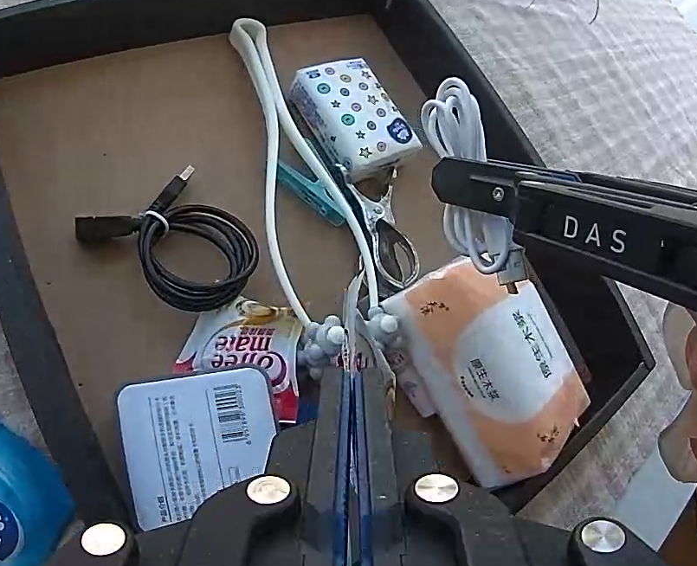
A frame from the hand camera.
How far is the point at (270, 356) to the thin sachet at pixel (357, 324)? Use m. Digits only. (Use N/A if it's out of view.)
0.042

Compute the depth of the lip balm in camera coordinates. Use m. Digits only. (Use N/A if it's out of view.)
N/A

